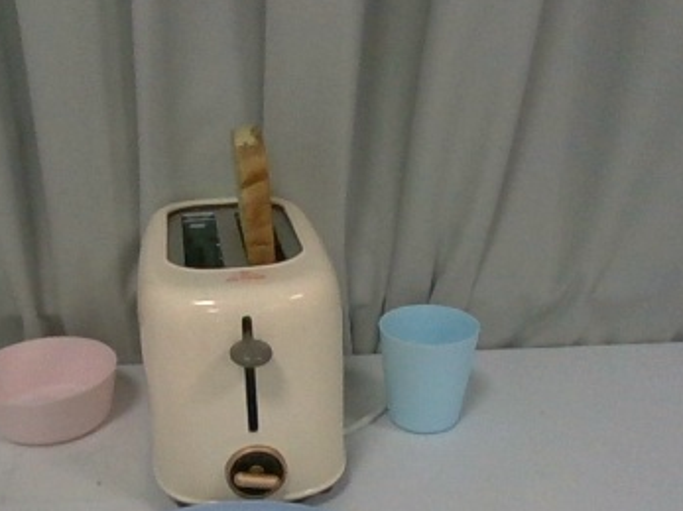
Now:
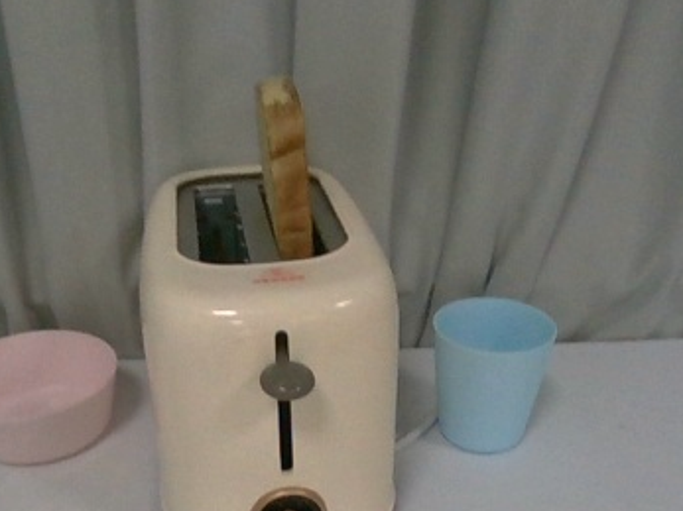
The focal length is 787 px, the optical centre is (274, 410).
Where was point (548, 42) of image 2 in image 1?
[467, 97]
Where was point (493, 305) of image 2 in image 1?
[429, 310]
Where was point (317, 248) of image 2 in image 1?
[279, 257]
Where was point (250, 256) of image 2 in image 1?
[225, 264]
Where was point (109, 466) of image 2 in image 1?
[110, 446]
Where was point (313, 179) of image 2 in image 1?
[278, 206]
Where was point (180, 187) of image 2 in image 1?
[170, 214]
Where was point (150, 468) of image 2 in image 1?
[144, 447]
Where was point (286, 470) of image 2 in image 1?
[252, 431]
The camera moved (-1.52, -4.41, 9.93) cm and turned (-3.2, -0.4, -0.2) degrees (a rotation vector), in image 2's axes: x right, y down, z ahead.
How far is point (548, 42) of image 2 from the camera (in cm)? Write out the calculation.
Match in image 1: (467, 97)
Lens distortion: small
Without the rotation = (467, 97) rotated by (3.2, 0.4, 0.2) degrees = (479, 45)
Disparity in x = 479 - 548 = -69 px
Pixels from centre = 479 - 274 = 205 px
Depth = (focal length * move right - pixels from centre * move ahead) / disparity = (787 * (-1.52) - 205 * 9.93) / (-69) = (-1196.24 - 2035.65) / (-69) = -3231.89 / (-69) = 46.8 cm
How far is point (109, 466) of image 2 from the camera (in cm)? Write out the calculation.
Match in image 1: (110, 446)
Lens distortion: small
Without the rotation = (110, 446) rotated by (3.2, 0.4, 0.2) degrees = (116, 401)
Disparity in y = 401 - 466 = -65 px
Pixels from centre = 401 - 410 = -9 px
Depth = (focal length * move down - pixels from centre * move ahead) / disparity = (787 * (-4.41) - (-9) * 9.93) / (-65) = (-3470.67 - (-89.37)) / (-65) = -3381.3 / (-65) = 52.0 cm
